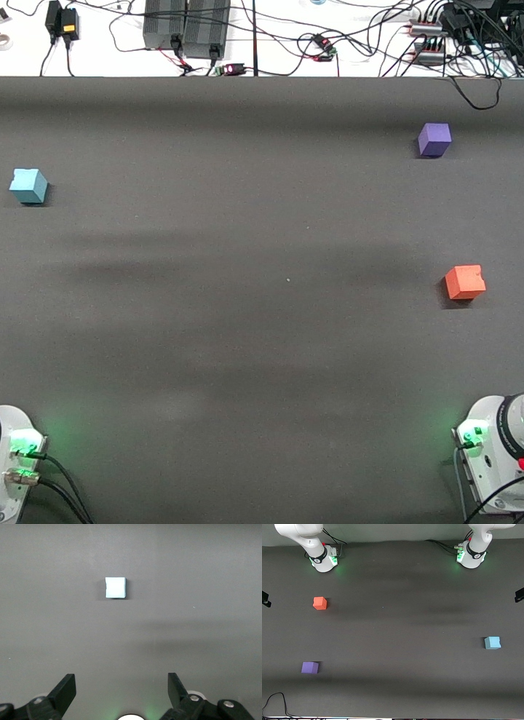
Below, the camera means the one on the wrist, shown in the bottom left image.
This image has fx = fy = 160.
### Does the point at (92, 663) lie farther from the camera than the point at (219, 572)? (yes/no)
Yes.

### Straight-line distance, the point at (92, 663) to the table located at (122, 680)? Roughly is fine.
About 140 mm.

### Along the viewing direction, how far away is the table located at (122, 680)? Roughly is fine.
639 mm from the camera.

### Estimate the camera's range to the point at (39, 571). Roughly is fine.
About 536 mm.

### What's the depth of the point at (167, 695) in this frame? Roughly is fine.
651 mm, roughly.

